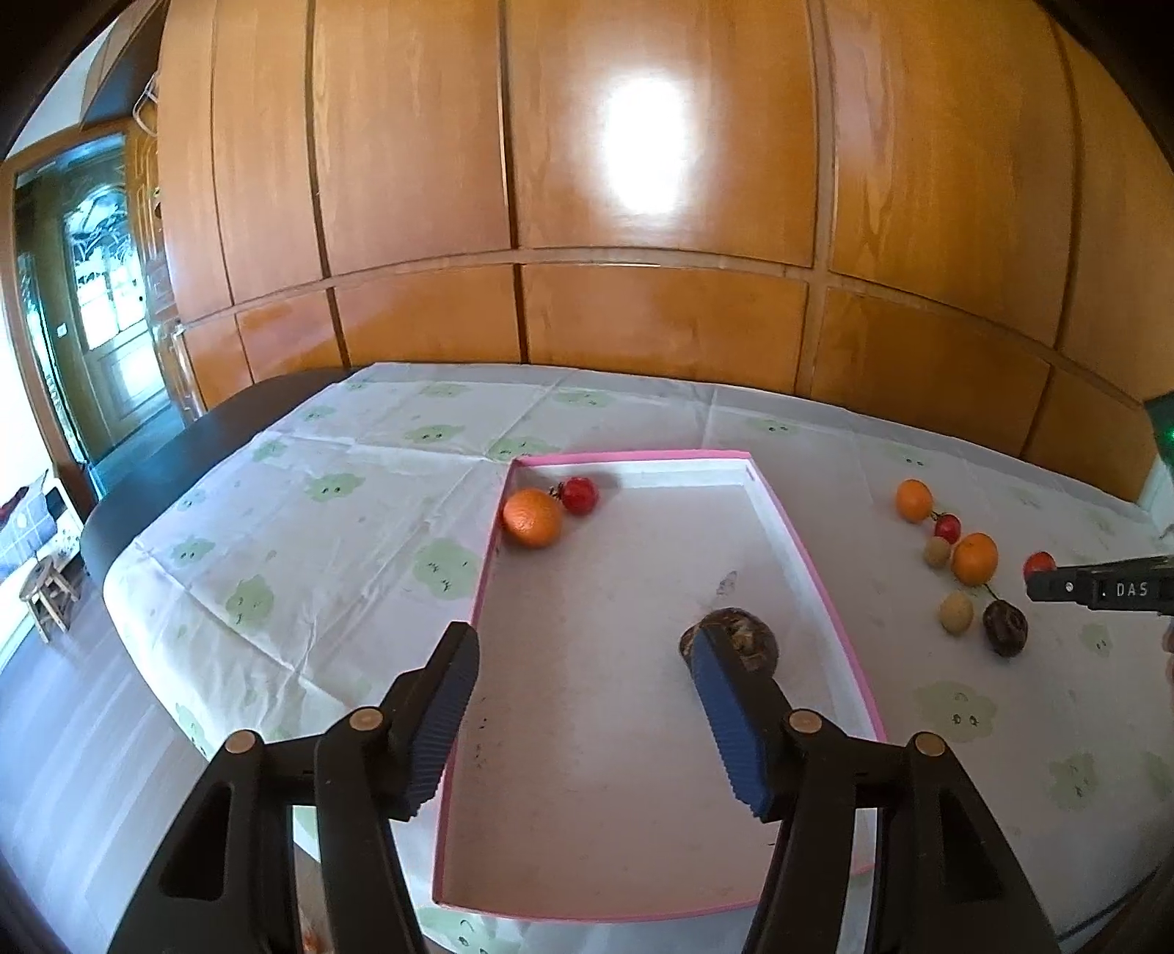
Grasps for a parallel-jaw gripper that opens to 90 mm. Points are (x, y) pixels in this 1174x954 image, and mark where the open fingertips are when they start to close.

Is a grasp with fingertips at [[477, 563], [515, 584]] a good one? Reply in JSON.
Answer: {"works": false, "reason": "off_balance"}

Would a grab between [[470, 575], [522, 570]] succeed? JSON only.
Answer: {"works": true}

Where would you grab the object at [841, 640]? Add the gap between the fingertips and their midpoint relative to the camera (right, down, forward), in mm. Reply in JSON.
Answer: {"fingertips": [[477, 542], [581, 524]], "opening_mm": 70, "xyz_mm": [-36, 14, 297]}

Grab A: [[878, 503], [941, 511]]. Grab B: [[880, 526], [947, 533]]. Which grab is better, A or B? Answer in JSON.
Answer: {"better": "A", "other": "misses"}

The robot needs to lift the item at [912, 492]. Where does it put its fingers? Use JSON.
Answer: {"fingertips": [[887, 505], [934, 510]]}

